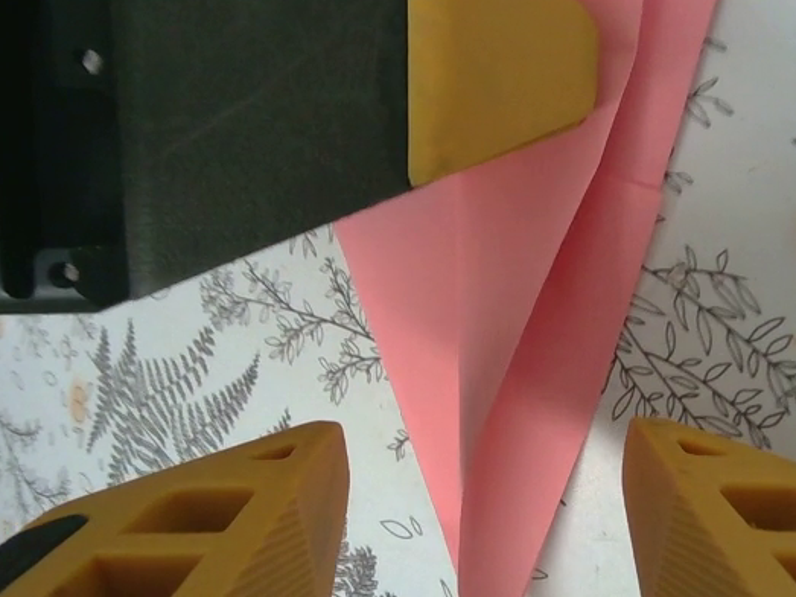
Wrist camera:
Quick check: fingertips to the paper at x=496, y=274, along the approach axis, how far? 0.033 metres
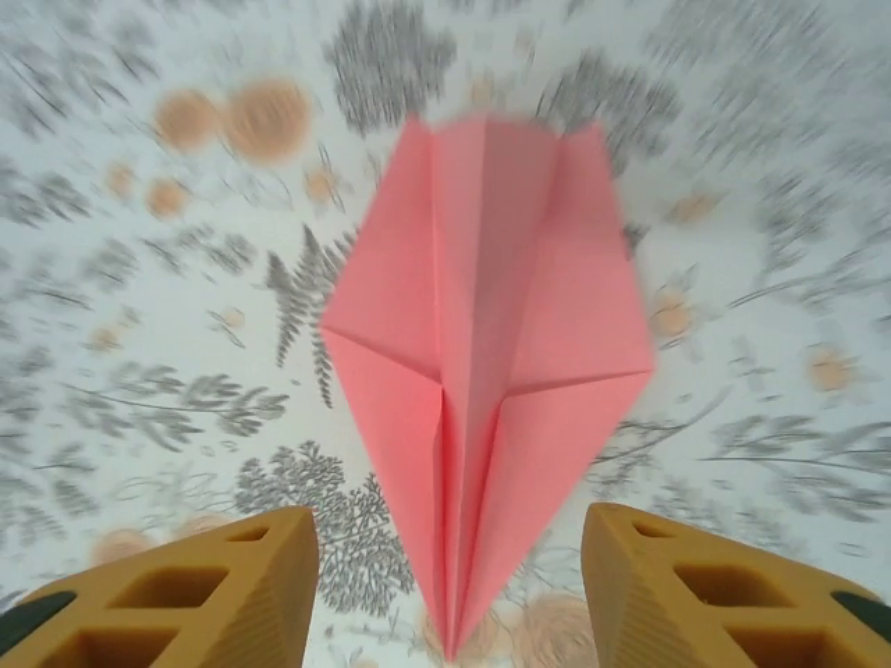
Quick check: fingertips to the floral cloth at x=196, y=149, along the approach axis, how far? 0.192 metres
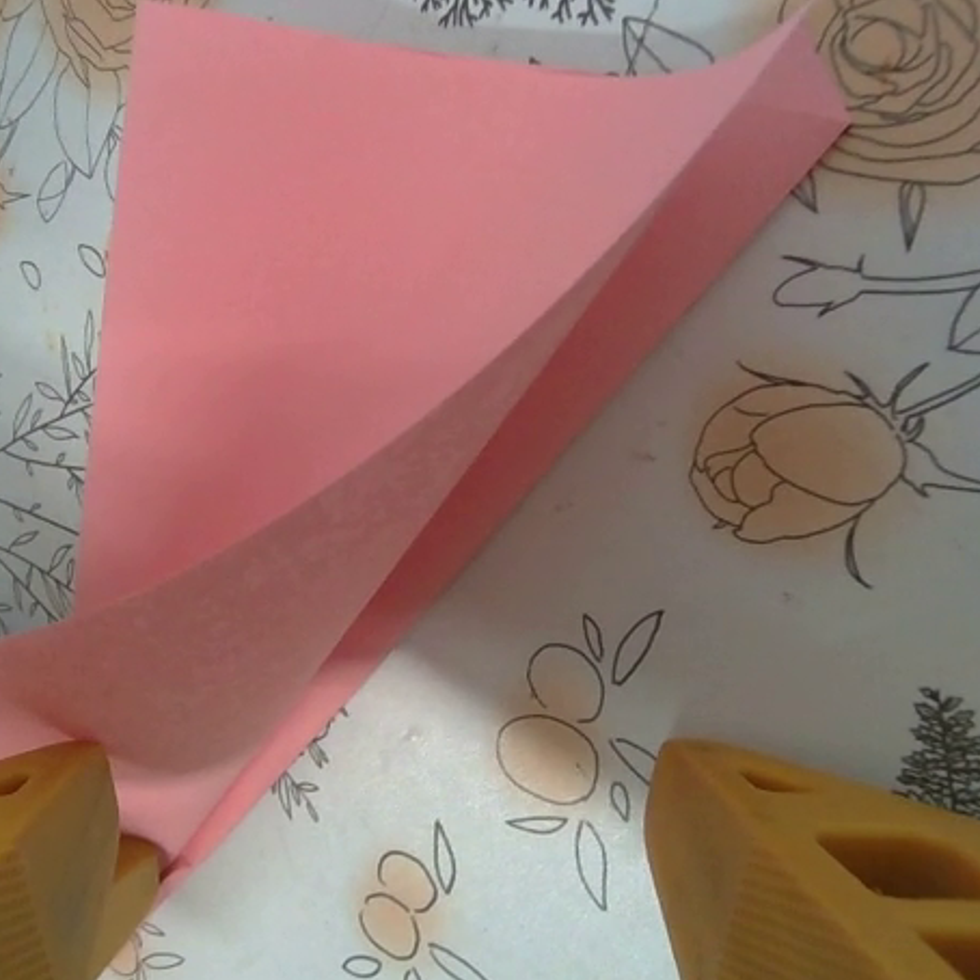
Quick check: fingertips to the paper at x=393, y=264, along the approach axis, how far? 0.034 metres
